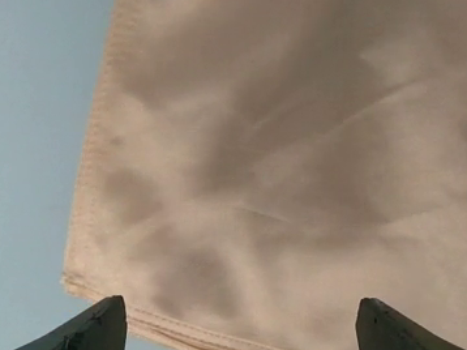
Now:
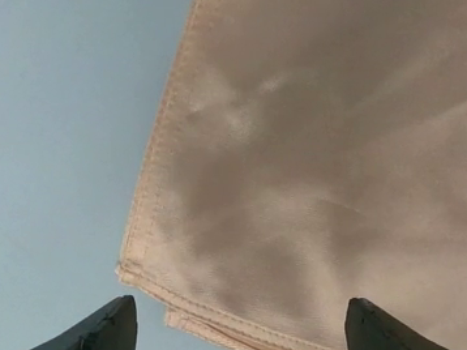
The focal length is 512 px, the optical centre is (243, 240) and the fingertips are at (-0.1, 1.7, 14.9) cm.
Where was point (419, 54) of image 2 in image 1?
[312, 72]
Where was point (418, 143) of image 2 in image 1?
[320, 151]
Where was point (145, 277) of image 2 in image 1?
[88, 287]
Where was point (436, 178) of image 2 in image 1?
[340, 181]
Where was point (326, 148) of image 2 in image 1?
[238, 160]
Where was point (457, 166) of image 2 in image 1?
[357, 169]
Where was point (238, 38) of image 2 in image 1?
[149, 69]
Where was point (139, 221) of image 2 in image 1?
[77, 237]
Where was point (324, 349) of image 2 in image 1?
[257, 345]
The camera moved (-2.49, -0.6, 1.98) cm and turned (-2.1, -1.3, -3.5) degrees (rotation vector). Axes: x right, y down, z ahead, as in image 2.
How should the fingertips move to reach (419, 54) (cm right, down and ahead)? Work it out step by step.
In image 1: (312, 72)
Lens distortion: small
Without the rotation = (312, 72) rotated by (2.1, 1.3, 3.5) degrees = (336, 55)
Parallax in x = 336 - 419 = -83 px
Pixels from centre = 336 - 243 = 93 px
Depth = (focal length × move right - pixels from centre × move ahead) / parallax = (512 × (-2.49) - 93 × 1.98) / (-83) = (-1274.88 - 184.14) / (-83) = -1459.02 / (-83) = 17.6 cm
Right of the camera = (x - centre x) × depth / focal length = (419 - 243) × 17.6 / 512 = 6.1 cm
Down from the camera = (y - centre y) × depth / focal length = (54 - 240) × 17.6 / 512 = -6.4 cm
Offset = (right, down, depth) - fingertips = (6.1, -6.4, 17.6) - (-0.1, 1.7, 14.9) = (6.2, -8.1, 2.7) cm
Between the fingers? no
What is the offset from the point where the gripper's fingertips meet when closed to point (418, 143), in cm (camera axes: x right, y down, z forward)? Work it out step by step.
In image 1: (320, 151)
Lens distortion: small
Without the rotation = (320, 151) rotated by (2.1, 1.3, 3.5) degrees = (338, 136)
Parallax in x = 338 - 418 = -80 px
Pixels from centre = 338 - 243 = 95 px
Depth = (focal length × move right - pixels from centre × move ahead) / parallax = (512 × (-2.49) - 95 × 1.98) / (-80) = (-1274.88 - 188.1) / (-80) = -1462.98 / (-80) = 18.3 cm
Right of the camera = (x - centre x) × depth / focal length = (418 - 243) × 18.3 / 512 = 6.3 cm
Down from the camera = (y - centre y) × depth / focal length = (143 - 240) × 18.3 / 512 = -3.5 cm
Offset = (right, down, depth) - fingertips = (6.3, -3.5, 18.3) - (-0.1, 1.7, 14.9) = (6.4, -5.2, 3.4) cm
Between the fingers? no
